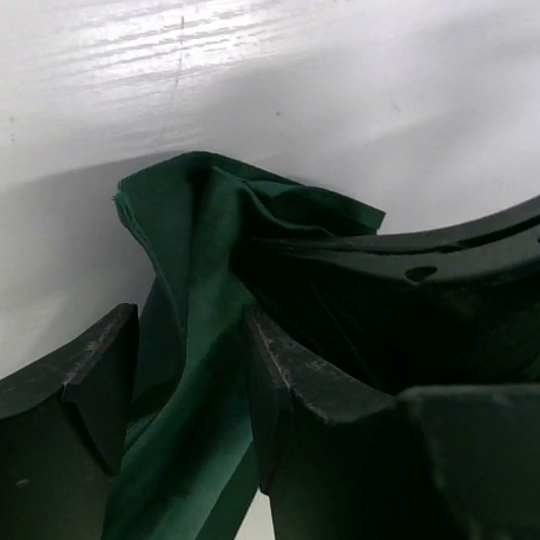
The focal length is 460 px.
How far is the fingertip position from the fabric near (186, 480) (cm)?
approximately 9.8 centimeters
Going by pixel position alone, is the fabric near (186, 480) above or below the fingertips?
below
